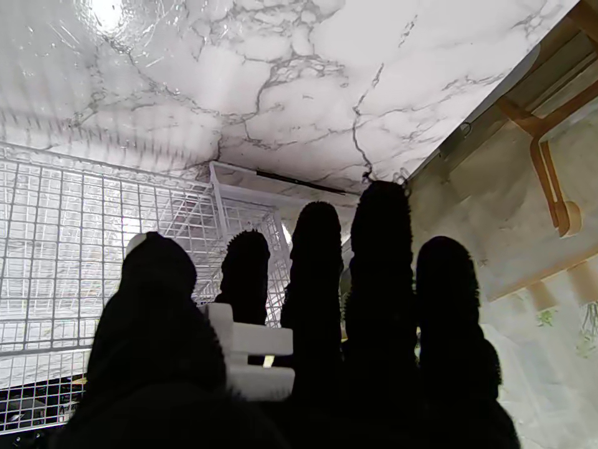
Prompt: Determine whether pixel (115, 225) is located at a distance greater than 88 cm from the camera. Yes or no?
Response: No.

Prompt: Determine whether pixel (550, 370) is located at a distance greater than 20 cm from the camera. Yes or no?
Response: Yes.

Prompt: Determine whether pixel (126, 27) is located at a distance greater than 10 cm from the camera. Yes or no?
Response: Yes.

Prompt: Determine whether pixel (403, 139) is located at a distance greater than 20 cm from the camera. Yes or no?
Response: Yes.

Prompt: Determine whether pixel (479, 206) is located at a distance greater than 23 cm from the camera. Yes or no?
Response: Yes.

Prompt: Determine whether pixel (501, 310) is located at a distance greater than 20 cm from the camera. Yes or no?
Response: Yes.

